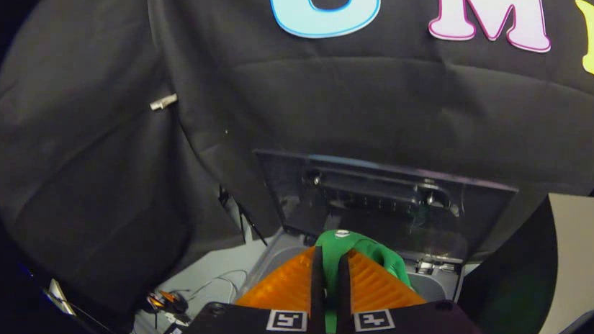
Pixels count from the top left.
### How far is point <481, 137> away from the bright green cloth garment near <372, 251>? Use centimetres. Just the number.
60.0

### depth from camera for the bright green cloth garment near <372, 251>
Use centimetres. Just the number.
14.0

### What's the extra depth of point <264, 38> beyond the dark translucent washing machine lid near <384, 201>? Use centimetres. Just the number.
28.8

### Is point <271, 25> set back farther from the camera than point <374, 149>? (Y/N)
N

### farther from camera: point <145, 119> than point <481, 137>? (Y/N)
Y

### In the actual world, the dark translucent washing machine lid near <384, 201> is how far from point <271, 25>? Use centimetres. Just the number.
57.4

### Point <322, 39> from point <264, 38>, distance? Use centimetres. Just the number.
17.0

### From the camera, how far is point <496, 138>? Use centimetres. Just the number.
48.0

